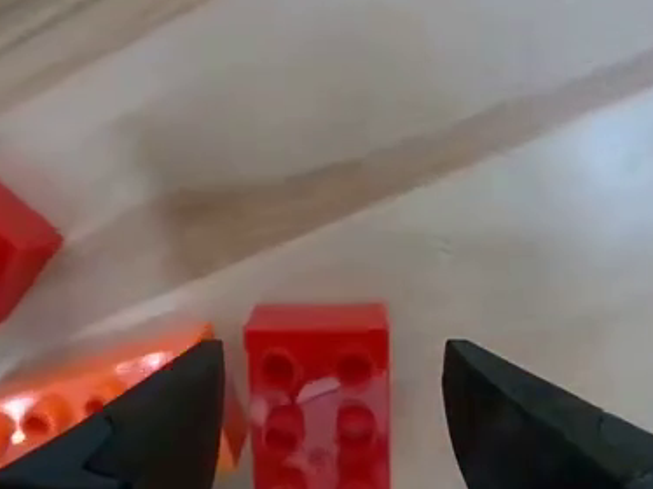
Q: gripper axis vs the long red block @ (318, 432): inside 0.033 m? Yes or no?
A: yes
